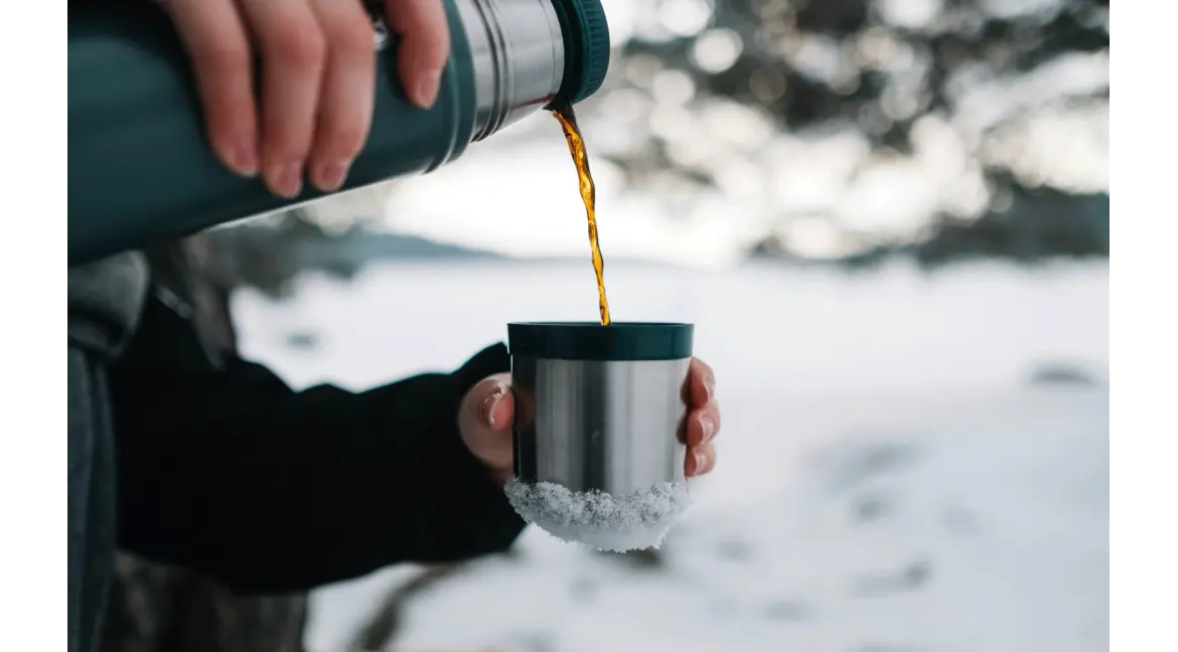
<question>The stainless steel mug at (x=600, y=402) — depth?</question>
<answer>0.520 m</answer>
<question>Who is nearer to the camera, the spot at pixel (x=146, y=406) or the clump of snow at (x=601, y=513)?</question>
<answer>the clump of snow at (x=601, y=513)</answer>
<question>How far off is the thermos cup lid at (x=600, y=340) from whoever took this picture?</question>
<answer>0.511 m</answer>
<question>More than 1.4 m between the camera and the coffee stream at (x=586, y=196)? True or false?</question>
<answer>false</answer>
